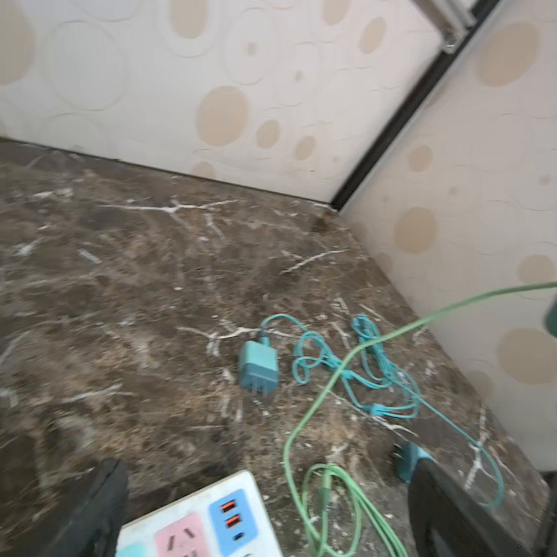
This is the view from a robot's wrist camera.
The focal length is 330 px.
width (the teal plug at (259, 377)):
4.5 centimetres.
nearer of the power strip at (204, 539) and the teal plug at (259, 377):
The power strip.
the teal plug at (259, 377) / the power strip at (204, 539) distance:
15.1 centimetres.
